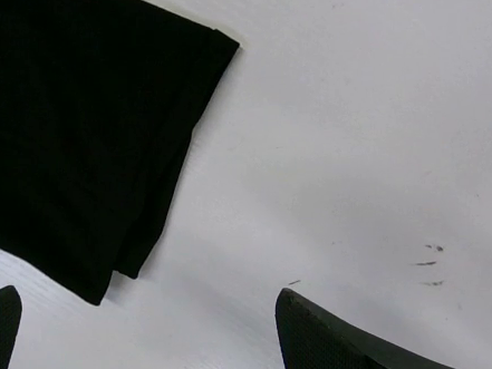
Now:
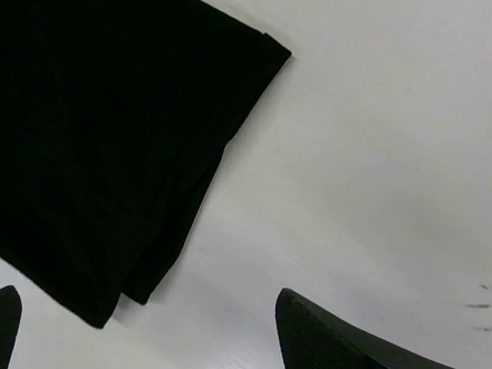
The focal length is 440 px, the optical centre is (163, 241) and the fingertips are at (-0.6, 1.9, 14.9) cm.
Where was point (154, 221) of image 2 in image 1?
[138, 200]
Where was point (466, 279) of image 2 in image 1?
[413, 242]
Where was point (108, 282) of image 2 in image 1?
[100, 261]
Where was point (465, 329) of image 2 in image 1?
[418, 285]
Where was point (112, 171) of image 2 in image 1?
[96, 159]
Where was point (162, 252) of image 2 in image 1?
[147, 227]
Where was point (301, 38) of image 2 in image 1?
[246, 32]
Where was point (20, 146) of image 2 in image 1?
[12, 149]
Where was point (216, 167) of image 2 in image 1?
[187, 149]
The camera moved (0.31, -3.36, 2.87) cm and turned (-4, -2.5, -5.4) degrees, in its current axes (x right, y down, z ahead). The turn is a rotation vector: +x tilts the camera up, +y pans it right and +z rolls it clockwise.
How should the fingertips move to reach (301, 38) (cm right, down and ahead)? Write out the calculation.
Match in image 1: (246, 32)
Lens distortion: small
Corrected for the turn = (246, 32) rotated by (4, 2.5, 5.4) degrees = (291, 1)
Shift in y = 1 - 38 = -37 px
Pixels from centre = 1 - 241 = -240 px
Depth = (focal length * move down - pixels from centre * move ahead) / shift = (440 * (-3.36) - (-240) * 2.87) / (-37) = (-1478.4 - (-688.8)) / (-37) = -789.6 / (-37) = 21.3 cm
Right of the camera ≈ 6.8 cm
Down from the camera ≈ -10.0 cm
From the fingertips = (right, down, depth) - fingertips = (6.8, -10.0, 21.3) - (-0.6, 1.9, 14.9) = (7.4, -11.9, 6.4) cm
If I closed now, would that point be between the fingertips? no
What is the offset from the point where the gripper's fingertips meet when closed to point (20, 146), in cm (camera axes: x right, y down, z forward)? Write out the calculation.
Match in image 1: (12, 149)
Lens distortion: small
Corrected for the turn = (12, 149) rotated by (4, 2.5, 5.4) degrees = (41, 105)
Shift in y = 105 - 146 = -41 px
Pixels from centre = 105 - 241 = -136 px
Depth = (focal length * move down - pixels from centre * move ahead) / shift = (440 * (-3.36) - (-136) * 2.87) / (-41) = (-1478.4 - (-390.32)) / (-41) = -1088.08 / (-41) = 26.5 cm
Right of the camera = (x - centre x) * depth / focal length = (20 - 163) * 26.5 / 440 = -8.6 cm
Down from the camera = (y - centre y) * depth / focal length = (146 - 241) * 26.5 / 440 = -5.7 cm
From the fingertips = (right, down, depth) - fingertips = (-8.6, -5.7, 26.5) - (-0.6, 1.9, 14.9) = (-8.0, -7.6, 11.6) cm
If I closed now, would that point be between the fingertips? no
